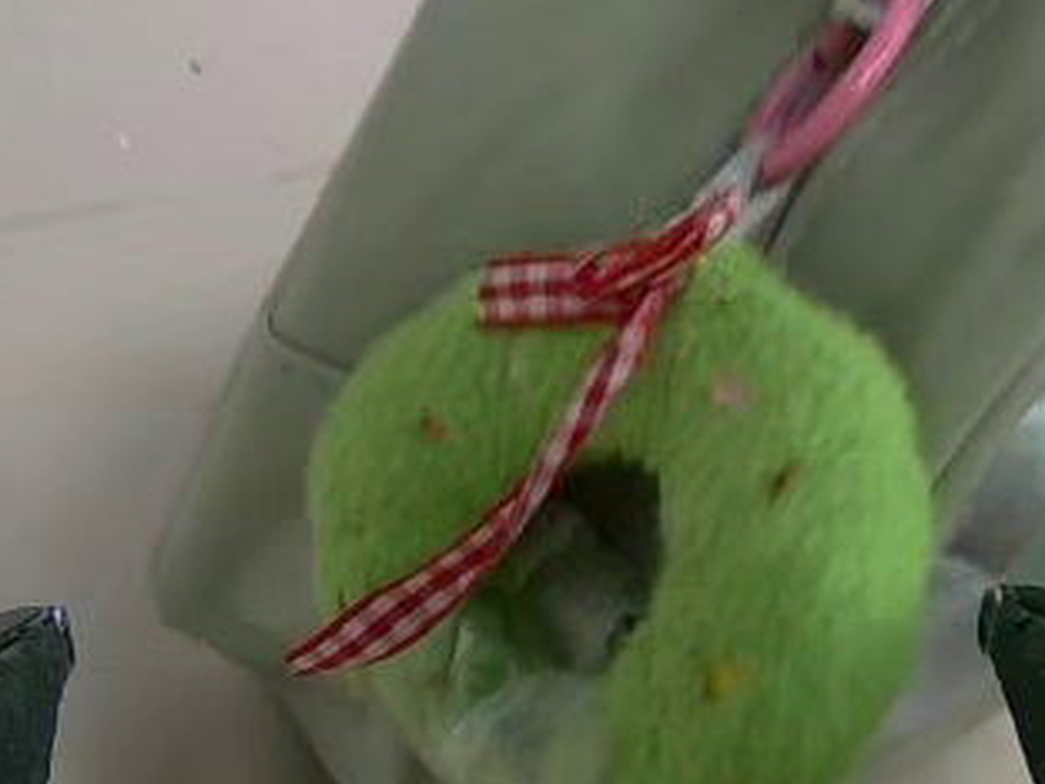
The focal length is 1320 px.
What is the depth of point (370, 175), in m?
0.151
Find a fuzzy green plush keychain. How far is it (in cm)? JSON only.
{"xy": [658, 658], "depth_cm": 11.9}
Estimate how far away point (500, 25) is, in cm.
14.1
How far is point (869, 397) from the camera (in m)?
0.116
